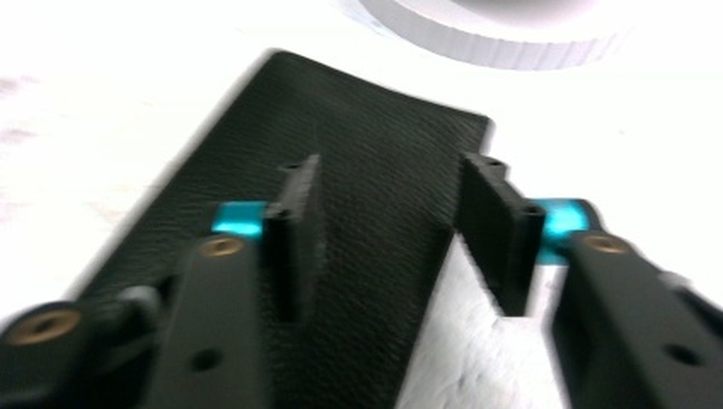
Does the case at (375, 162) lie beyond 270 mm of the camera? nope
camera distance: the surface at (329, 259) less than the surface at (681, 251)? yep
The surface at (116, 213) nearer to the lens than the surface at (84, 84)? yep
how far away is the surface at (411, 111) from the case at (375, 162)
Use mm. 26
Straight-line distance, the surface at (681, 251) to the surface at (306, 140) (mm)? 134
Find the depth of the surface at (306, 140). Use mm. 131
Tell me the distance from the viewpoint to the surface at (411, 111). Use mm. 131
